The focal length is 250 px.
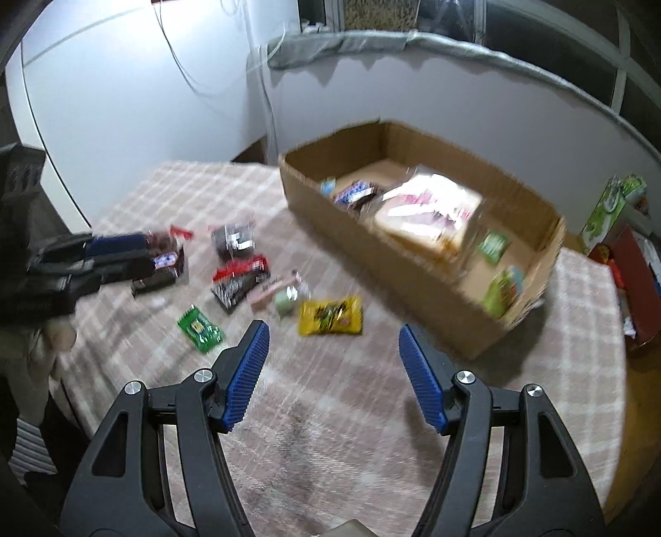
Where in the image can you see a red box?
[638,281]

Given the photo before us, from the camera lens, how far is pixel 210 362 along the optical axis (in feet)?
0.56

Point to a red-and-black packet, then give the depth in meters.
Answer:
[240,281], 0.211 meters

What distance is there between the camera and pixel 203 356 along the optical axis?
0.572 ft

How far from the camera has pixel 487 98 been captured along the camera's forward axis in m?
0.43

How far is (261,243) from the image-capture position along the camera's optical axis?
0.25 meters

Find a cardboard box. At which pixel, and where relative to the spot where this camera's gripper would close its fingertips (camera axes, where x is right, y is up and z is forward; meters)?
[417,264], offset (0.049, 0.034, 0.014)

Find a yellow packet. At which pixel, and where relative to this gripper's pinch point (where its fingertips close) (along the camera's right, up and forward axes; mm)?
(331,316), offset (-2, -5, 57)

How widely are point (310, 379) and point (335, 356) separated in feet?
0.08

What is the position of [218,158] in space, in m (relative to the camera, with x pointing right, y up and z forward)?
(-0.315, 0.285, 0.617)

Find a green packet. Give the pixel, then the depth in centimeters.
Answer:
[200,324], 19.0 centimeters

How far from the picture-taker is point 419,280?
0.497 feet

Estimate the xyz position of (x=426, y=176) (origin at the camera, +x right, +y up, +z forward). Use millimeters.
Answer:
(96, 87, 238)

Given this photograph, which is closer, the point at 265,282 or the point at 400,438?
the point at 400,438

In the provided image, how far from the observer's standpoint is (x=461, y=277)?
0.20 meters

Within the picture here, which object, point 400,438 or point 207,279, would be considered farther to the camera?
point 207,279

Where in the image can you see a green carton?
(612,207)

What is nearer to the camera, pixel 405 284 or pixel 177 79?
pixel 405 284

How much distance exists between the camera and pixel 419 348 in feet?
0.30

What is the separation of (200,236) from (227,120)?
0.50m

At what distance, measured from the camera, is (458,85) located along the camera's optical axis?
17.34 inches

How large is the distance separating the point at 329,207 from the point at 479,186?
0.17 m

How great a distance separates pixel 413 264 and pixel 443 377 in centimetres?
8.2
